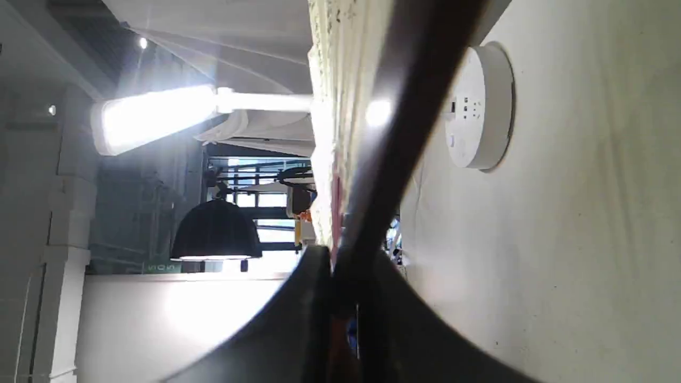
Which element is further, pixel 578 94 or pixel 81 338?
pixel 81 338

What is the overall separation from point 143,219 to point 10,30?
8.797ft

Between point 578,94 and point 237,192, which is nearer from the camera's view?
point 578,94

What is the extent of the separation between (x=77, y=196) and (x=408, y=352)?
16.679 ft

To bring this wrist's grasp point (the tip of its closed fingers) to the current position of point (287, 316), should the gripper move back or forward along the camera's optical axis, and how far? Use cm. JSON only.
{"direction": "back", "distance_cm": 4.1}

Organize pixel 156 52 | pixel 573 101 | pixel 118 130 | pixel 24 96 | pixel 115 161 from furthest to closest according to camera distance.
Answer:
pixel 115 161
pixel 156 52
pixel 24 96
pixel 573 101
pixel 118 130

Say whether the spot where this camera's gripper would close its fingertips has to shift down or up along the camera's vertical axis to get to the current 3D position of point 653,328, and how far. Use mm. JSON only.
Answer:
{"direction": "down", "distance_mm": 74}

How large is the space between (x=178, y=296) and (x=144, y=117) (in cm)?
456.4

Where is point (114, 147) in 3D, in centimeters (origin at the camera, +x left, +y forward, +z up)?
(16.6, 34.7, 1.2)

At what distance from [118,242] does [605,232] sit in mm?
5684

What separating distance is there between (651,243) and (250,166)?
18.086 ft

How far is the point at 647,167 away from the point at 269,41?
1666 millimetres

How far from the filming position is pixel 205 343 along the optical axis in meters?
4.294

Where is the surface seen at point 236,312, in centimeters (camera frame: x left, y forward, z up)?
(100.4, 443.9, -136.5)

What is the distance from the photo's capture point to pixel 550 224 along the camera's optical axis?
431 millimetres

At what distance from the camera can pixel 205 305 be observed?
448.6 cm

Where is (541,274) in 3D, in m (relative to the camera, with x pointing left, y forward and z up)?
(-0.181, 0.448, -0.102)

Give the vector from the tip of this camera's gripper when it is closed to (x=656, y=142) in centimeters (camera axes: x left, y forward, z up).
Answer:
(-19.2, 17.9, 4.3)

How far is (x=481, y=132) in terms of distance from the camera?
51.3 cm

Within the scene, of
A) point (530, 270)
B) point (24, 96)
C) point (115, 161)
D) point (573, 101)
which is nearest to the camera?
point (573, 101)

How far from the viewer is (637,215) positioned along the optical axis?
31.9cm

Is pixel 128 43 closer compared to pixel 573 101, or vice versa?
pixel 573 101

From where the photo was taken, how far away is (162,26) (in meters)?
1.797

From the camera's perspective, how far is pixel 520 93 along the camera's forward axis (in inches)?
19.38

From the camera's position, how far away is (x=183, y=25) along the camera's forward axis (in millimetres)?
1789

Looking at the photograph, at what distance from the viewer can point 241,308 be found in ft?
14.620

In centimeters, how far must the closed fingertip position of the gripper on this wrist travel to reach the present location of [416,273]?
86.4
